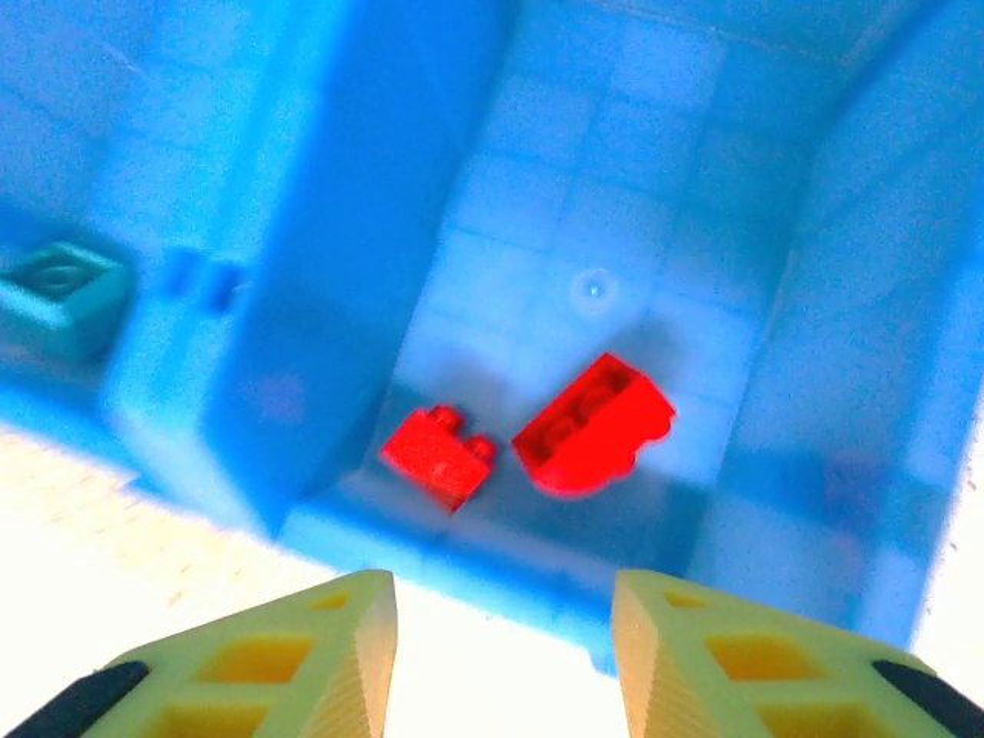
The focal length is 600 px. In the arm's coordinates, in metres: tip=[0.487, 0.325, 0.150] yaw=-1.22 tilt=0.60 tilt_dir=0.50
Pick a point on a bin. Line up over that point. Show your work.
Bin: at (374, 211)
Spot straight below the gripper: (537, 516)
Error right in the picture ≈ -0.042 m
Error up in the picture ≈ 0.091 m
Picture right, in the arm's axes = (cos(yaw), sin(yaw)) = (cos(-1.22), sin(-1.22)) = (0.344, -0.939)
Picture up, in the arm's axes = (-sin(yaw), cos(yaw)) = (0.939, 0.344)
Move = error right × picture right + error up × picture up = -0.042 × (0.344, -0.939) + 0.091 × (0.939, 0.344) = (0.071, 0.071) m
Target = tip + move = (0.487, 0.325) + (0.071, 0.071) = (0.558, 0.396) m
Length of the move = √(0.071² + 0.071²) = 0.100 m
Lined up before the move (within 0.02 m)? 0.100 ≥ 0.02, so no
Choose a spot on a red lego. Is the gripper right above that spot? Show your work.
Red lego: at (581, 445)
Spot straight below the gripper: (537, 516)
Error right in the picture ≈ 0.016 m
Error up in the picture ≈ 0.025 m
Picture right, in the arm's axes = (cos(yaw), sin(yaw)) = (cos(-1.22), sin(-1.22)) = (0.344, -0.939)
Picture up, in the arm's axes = (-sin(yaw), cos(yaw)) = (0.939, 0.344)
Move = error right × picture right + error up × picture up = 0.016 × (0.344, -0.939) + 0.025 × (0.939, 0.344) = (0.029, -0.006) m
Target = tip + move = (0.487, 0.325) + (0.029, -0.006) = (0.516, 0.319) m
Length of the move = √(0.029² + (-0.006)²) = 0.030 m
Lined up (within 0.02 m)? 0.030 ≥ 0.02, so no
